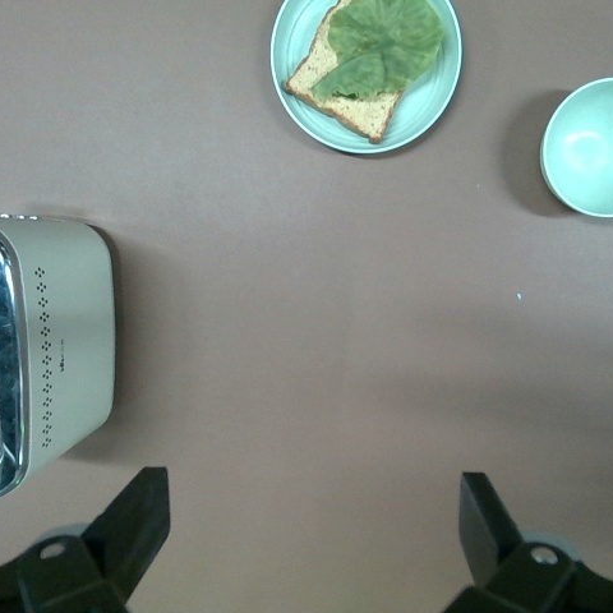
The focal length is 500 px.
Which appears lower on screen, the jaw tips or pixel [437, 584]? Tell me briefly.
In the picture, pixel [437, 584] appears lower than the jaw tips.
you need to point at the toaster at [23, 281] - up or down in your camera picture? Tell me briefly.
I'd say up.
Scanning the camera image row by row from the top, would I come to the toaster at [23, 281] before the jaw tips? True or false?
True.
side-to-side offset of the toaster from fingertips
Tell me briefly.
Looks like 0.26 m to the left.
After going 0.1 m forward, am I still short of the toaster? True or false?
True.
